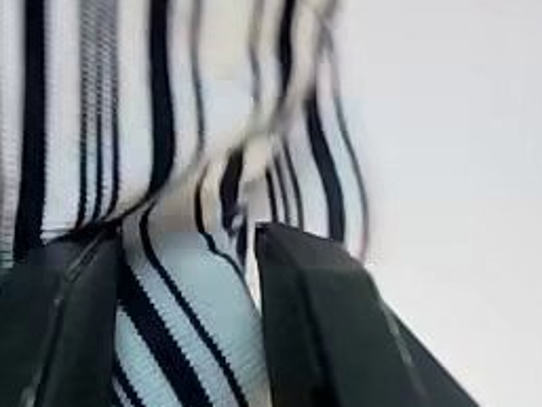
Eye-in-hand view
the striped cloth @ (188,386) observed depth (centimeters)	9
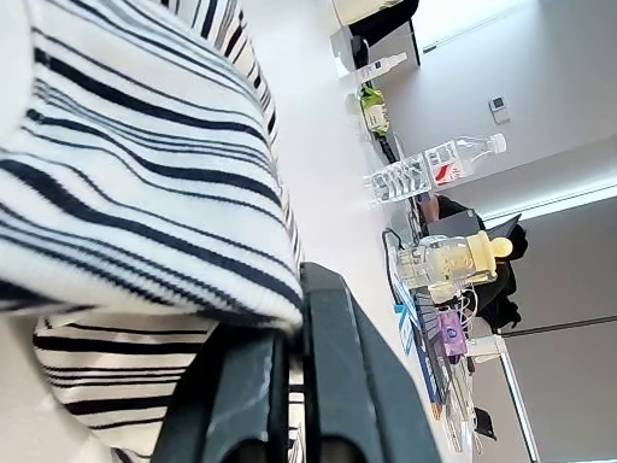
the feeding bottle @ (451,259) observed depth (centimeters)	73
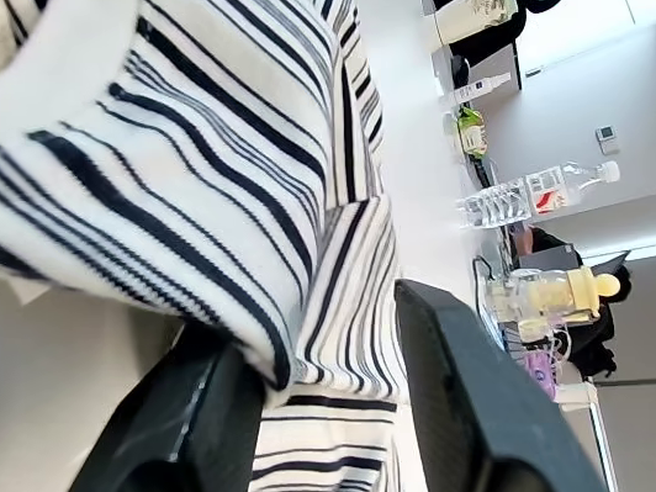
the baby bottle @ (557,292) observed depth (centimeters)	66
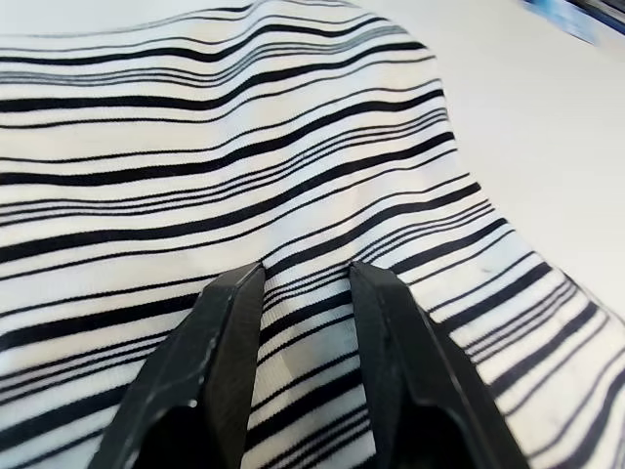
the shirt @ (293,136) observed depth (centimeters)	12
